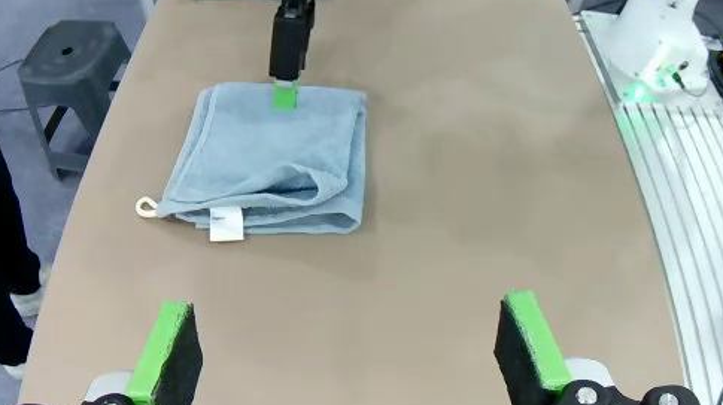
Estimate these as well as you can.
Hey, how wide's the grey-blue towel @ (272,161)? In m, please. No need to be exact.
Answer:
Close to 0.19 meters.
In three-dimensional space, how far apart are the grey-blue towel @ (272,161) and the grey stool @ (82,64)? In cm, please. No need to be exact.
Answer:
Around 101 centimeters, point to point.
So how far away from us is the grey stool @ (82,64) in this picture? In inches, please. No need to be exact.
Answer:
It's about 51 inches away.
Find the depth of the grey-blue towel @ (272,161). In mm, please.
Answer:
Close to 546 millimeters.
